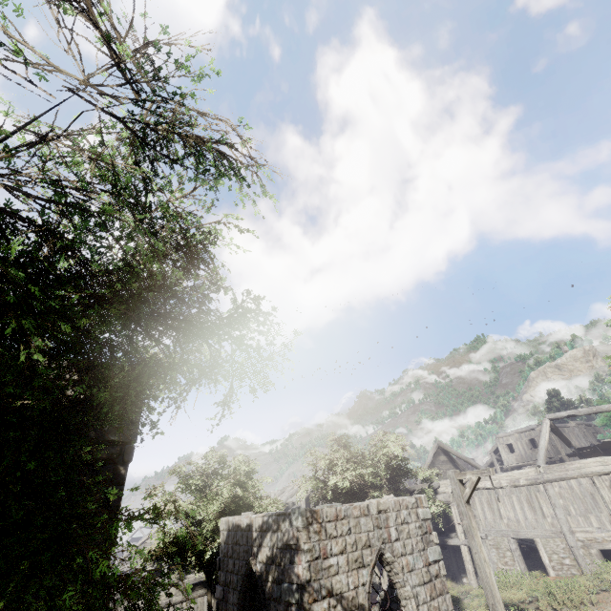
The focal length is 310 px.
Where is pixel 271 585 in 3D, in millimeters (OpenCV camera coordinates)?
(-1019, 8427, 9188)

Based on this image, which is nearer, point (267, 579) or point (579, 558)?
point (267, 579)

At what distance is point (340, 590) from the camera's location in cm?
855

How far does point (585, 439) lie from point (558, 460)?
10.5ft

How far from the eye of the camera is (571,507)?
16234mm

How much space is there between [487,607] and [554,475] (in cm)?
855

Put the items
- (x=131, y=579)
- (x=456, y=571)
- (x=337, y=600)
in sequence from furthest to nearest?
(x=456, y=571), (x=337, y=600), (x=131, y=579)

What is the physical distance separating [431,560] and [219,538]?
10.2 metres

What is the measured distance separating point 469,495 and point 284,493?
28422mm

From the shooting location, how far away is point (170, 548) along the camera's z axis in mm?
14453

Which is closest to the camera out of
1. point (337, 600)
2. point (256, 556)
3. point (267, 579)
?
point (337, 600)

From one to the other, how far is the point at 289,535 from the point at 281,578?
1229mm

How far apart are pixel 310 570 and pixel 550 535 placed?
1632 centimetres

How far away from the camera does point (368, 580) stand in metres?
9.07

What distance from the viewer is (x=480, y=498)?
19.8m

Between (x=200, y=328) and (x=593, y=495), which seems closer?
(x=200, y=328)

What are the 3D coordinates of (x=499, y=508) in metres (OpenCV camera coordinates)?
(11.99, 12.52, 18.86)

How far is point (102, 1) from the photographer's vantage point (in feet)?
7.68

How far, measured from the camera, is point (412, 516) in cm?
1127

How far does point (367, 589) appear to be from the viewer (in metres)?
8.93

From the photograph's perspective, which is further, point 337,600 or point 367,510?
point 367,510

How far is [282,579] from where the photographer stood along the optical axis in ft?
29.1

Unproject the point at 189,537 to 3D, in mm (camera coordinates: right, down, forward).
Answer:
(-5678, 11378, 14953)
